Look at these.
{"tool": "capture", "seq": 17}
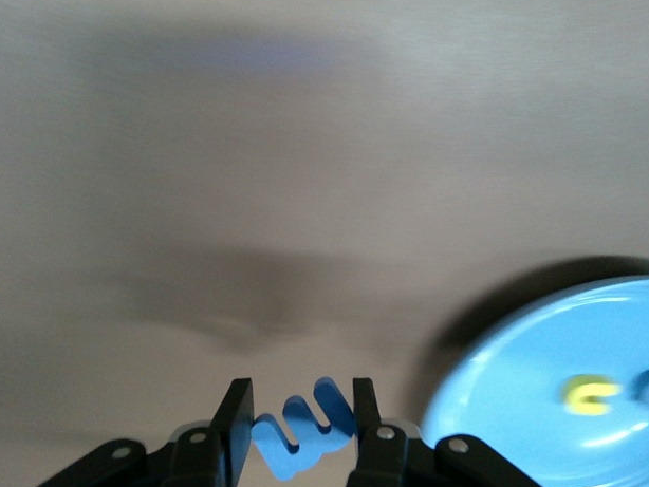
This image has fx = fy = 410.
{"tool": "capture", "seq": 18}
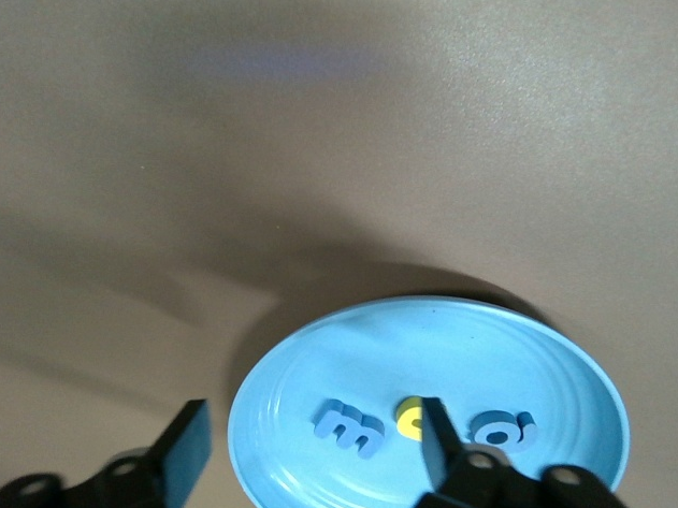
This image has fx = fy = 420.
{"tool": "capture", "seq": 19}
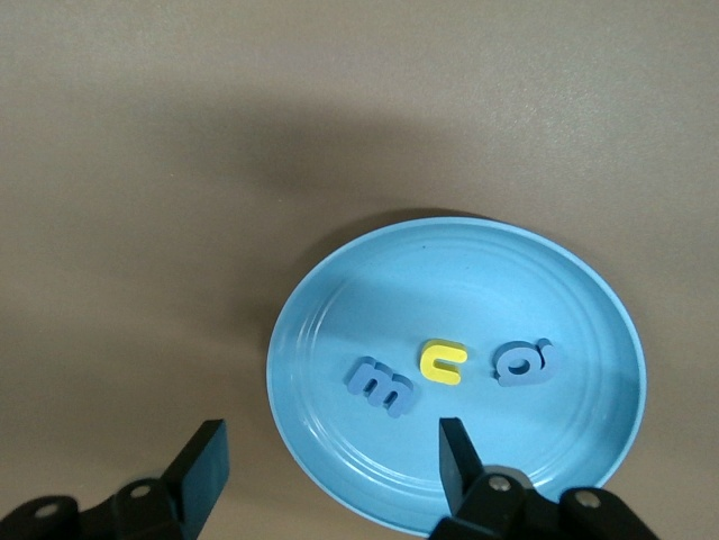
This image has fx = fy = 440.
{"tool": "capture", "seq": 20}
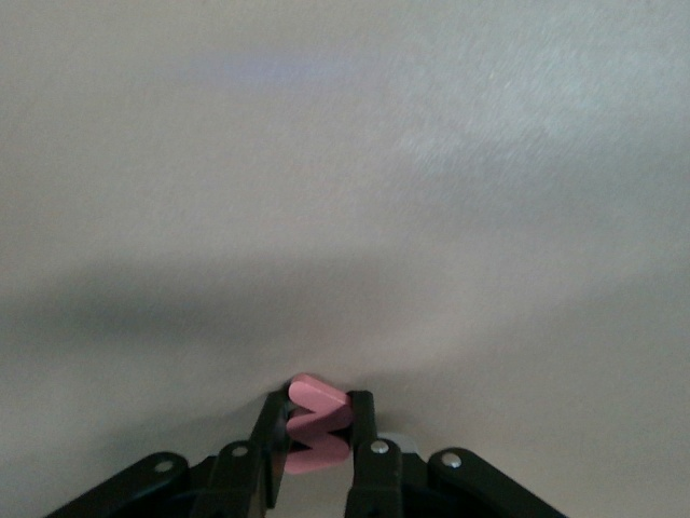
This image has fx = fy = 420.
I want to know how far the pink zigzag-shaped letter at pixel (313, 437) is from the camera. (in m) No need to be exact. 0.15
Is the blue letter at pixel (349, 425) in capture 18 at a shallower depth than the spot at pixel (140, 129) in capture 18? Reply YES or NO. NO
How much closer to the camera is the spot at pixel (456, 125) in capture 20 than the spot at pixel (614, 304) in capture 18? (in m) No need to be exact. 0.04
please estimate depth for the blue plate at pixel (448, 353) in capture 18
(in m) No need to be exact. 0.20
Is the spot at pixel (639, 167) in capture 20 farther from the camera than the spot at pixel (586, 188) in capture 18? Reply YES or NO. NO
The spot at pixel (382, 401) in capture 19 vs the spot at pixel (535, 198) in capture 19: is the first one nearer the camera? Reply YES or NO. NO
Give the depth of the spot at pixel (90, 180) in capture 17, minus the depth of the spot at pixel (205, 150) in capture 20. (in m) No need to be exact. 0.04
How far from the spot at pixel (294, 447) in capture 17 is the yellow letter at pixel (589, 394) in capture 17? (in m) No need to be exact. 0.18
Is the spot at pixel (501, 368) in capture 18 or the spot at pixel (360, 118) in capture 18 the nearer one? spot at pixel (360, 118) in capture 18
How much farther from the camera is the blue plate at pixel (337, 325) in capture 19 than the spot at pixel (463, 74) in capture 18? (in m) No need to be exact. 0.09
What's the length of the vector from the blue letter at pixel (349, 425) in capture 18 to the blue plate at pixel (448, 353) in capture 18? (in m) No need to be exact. 0.07
